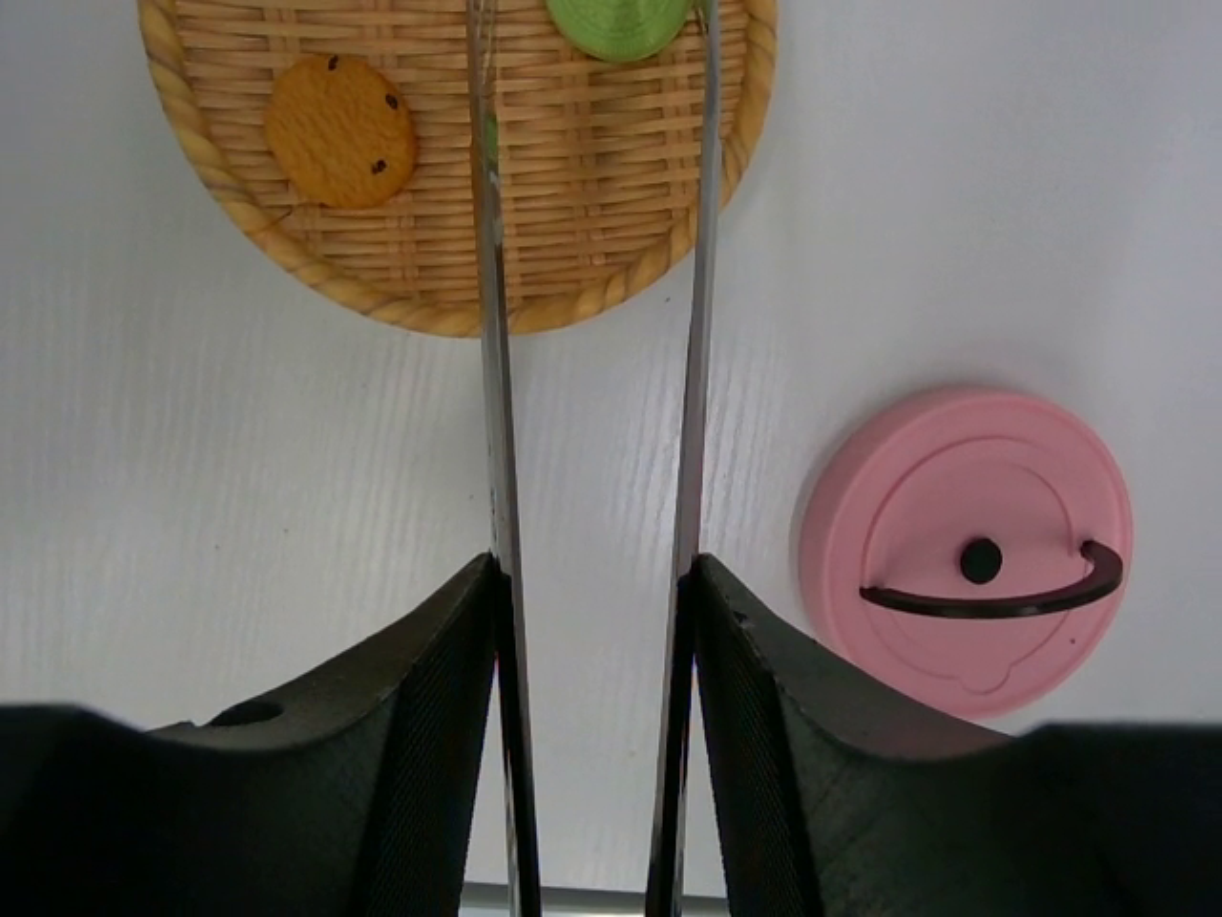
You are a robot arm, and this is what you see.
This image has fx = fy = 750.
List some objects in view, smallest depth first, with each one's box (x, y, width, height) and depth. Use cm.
orange round object: [265, 55, 151, 153], 21.1 cm
wicker basket: [137, 0, 640, 336], 22.9 cm
pink round lid: [798, 388, 334, 328], 25.9 cm

